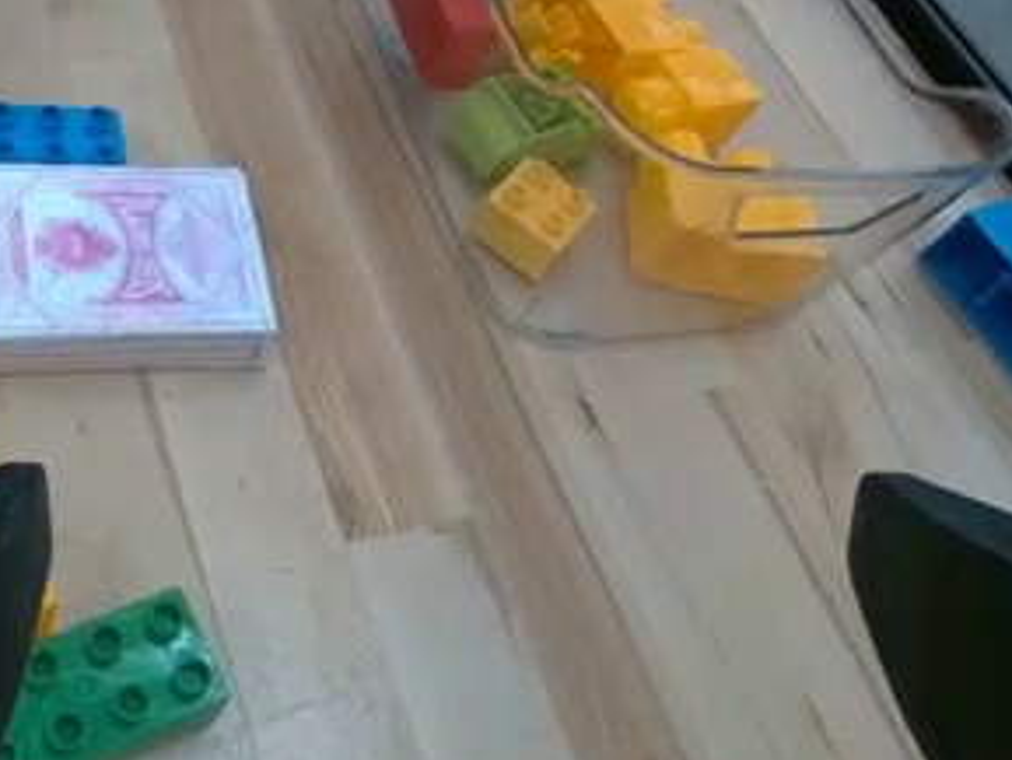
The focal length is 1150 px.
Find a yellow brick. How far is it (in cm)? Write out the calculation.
Position in the image: (534, 215)
Edges: (494, 187), (566, 243)
Size in the image = √((566 − 494)² + (243 − 187)²) = 91 px
Real size ≈ 3.2 cm
Depth = focal length × real size / size in the image = 1150 × 3.2 / 91 = 40.4 cm
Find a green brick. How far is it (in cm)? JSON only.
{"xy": [127, 688], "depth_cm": 27.5}
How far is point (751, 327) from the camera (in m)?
0.44
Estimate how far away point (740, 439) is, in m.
0.41
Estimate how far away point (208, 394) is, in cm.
35.2
